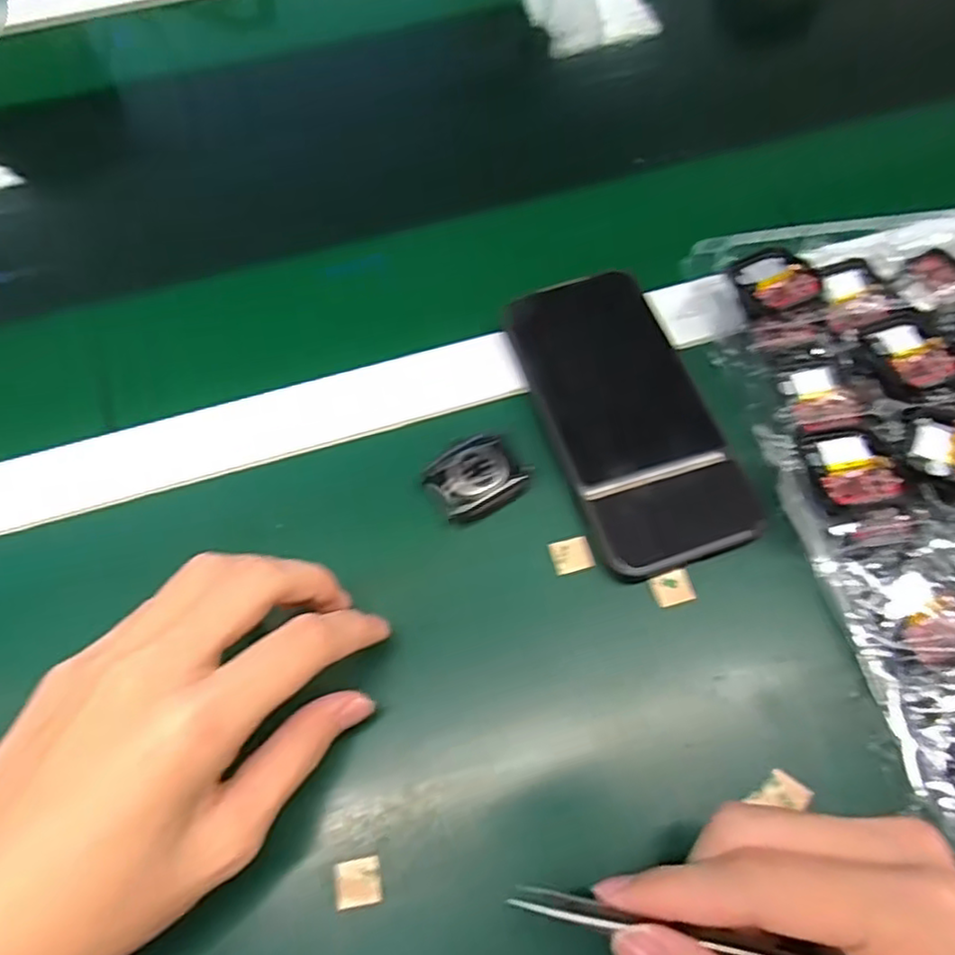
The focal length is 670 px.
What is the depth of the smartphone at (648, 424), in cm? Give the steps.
Edges: (572, 281), (692, 562)
Physical size across the line of sight ≈ 14.8 cm
Size in the image = √((692 - 572)² + (562 - 281)²) = 306 px
Depth = focal length · physical size / size in the image = 670 · 14.8 / 306 = 32.4 cm
